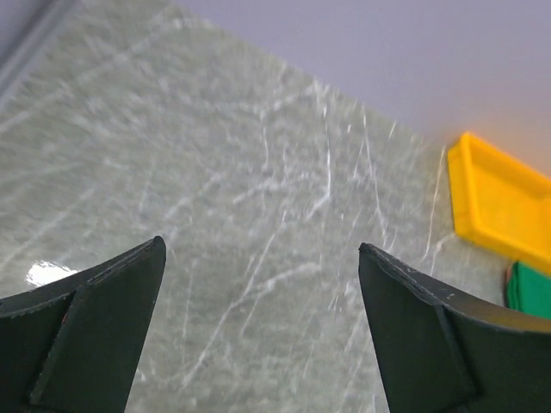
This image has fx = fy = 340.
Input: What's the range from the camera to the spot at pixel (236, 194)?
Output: about 508 millimetres
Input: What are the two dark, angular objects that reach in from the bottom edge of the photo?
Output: Gripper fingers
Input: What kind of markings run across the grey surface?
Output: Pale, irregular veins run across it, giving it a marble-like look.
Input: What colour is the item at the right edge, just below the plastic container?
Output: Green
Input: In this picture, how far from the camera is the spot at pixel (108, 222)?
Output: about 415 millimetres
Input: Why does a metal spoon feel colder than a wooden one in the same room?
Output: Metal conducts heat away from your hand faster than wood does.
